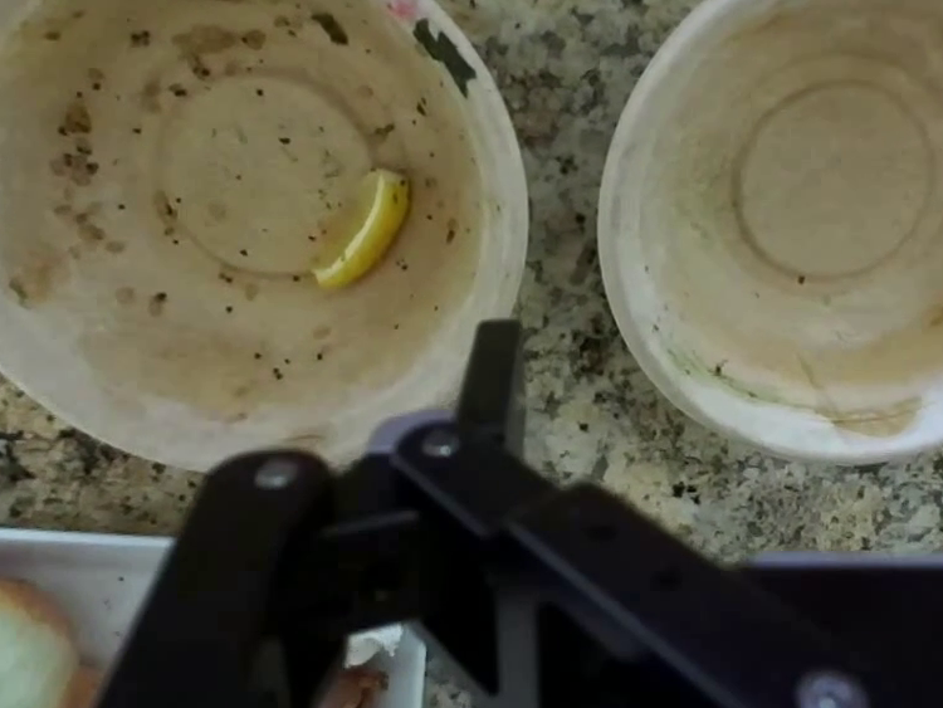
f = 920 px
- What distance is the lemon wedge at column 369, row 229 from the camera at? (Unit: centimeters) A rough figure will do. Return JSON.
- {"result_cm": 36}
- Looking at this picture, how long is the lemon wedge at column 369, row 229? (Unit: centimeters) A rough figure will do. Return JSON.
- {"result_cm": 5}
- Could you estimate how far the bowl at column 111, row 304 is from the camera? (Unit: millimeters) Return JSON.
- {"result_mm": 364}
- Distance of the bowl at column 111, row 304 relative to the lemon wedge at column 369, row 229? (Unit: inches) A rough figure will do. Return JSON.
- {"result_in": 4}
